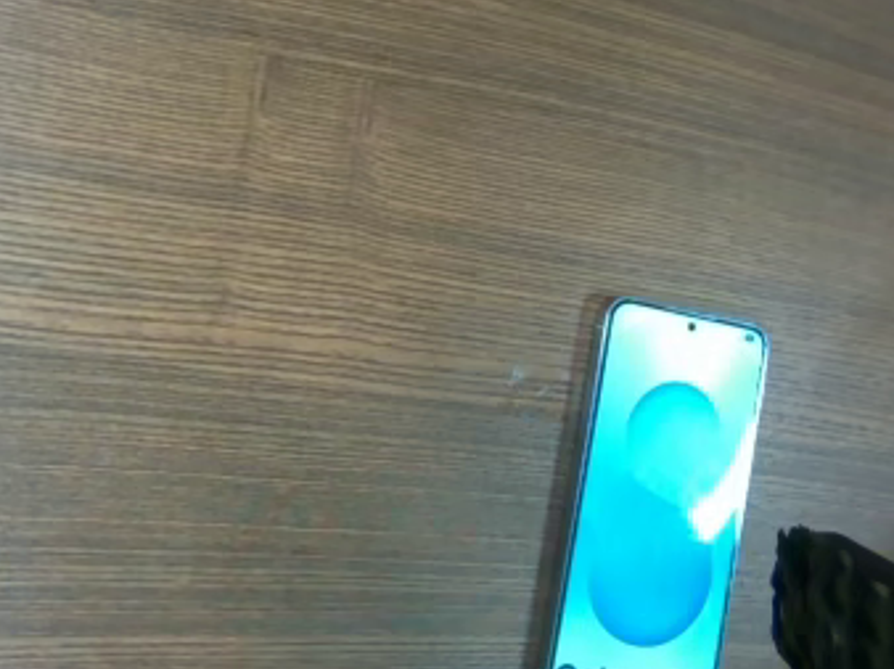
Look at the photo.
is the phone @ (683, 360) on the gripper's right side Yes.
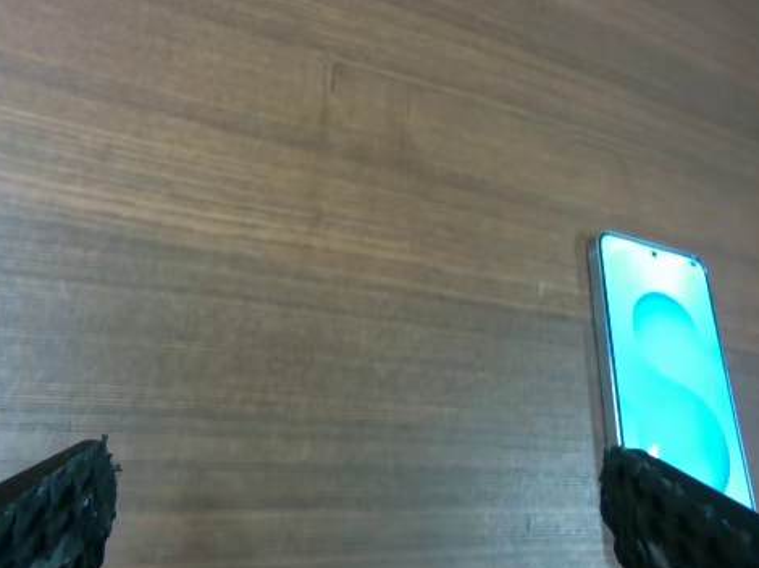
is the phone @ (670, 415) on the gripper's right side Yes.
